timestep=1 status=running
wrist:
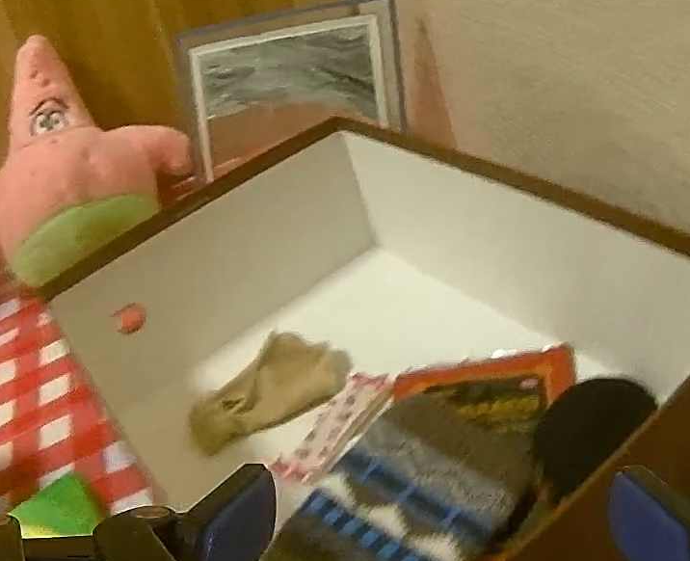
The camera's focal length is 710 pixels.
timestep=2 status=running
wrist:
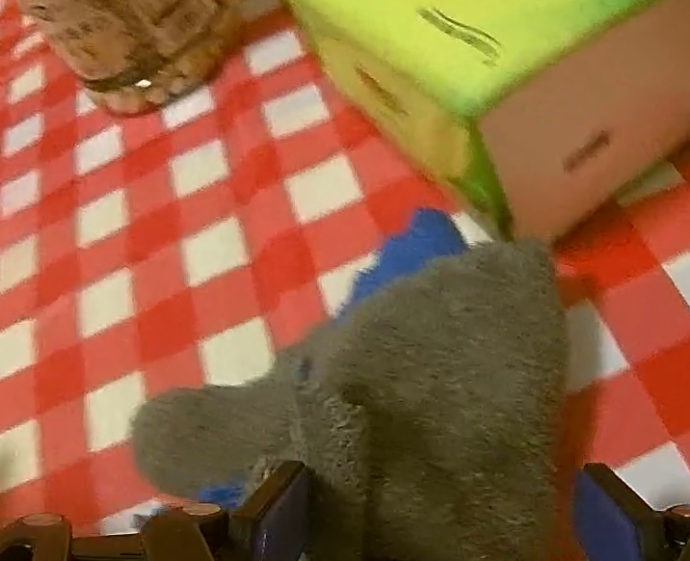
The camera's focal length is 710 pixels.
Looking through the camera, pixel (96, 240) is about 33.1 cm away.
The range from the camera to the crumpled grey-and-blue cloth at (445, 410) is 18.8 cm.
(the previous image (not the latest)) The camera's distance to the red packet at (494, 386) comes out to 41.7 cm.
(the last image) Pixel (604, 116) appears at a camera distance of 20.8 cm.
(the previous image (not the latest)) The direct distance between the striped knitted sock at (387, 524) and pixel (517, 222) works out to 18.2 cm.
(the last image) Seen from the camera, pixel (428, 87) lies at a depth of 19.6 cm.
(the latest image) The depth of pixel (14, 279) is 33.7 cm.
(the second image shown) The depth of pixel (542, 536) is 17.4 cm.
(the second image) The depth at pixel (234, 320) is 27.6 cm.
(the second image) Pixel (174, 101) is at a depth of 37.4 cm.
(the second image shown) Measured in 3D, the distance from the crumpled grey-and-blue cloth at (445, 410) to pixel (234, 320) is 11.4 cm.
